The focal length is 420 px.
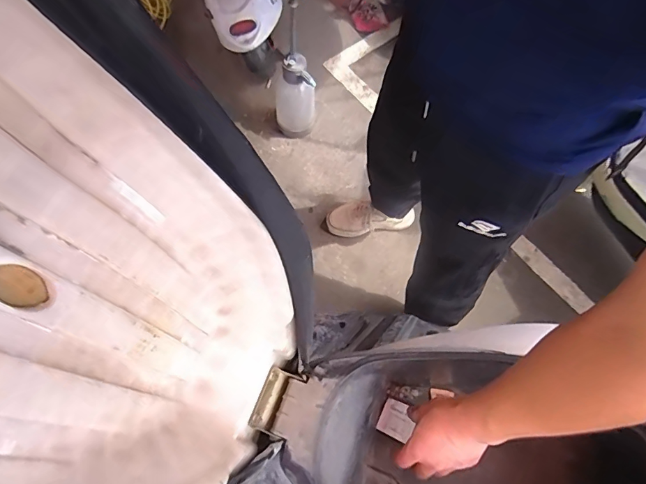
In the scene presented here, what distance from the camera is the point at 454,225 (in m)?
0.58

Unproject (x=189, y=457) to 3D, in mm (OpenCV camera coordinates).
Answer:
(-124, 199, 387)

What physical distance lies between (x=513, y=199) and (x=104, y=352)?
0.45m

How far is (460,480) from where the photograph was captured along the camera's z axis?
0.56 m

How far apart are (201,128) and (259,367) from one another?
1.013 ft

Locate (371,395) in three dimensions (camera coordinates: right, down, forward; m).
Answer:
(0.065, 0.206, 0.562)

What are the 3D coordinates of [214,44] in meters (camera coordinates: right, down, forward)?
(-0.385, -0.702, 1.486)

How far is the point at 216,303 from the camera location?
430 millimetres

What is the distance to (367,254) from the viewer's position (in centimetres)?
122.7

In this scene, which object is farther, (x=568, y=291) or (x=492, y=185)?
(x=568, y=291)

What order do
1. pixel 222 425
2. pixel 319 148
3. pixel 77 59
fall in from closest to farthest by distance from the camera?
pixel 77 59 → pixel 222 425 → pixel 319 148

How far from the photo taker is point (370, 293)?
119.4 centimetres

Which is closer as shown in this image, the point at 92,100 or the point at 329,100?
the point at 92,100

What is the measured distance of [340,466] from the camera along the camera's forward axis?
52.0cm

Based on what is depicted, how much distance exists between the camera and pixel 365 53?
4.806 ft

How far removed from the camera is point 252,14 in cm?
125.8

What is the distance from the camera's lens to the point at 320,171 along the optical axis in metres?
1.33

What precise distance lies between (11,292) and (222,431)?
268mm

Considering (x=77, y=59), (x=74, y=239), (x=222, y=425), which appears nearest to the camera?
(x=77, y=59)

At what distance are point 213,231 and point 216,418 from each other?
21.8cm

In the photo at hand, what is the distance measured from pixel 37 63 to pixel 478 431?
467 mm

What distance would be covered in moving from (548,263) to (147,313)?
1.15m

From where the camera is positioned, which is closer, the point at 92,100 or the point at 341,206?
the point at 92,100
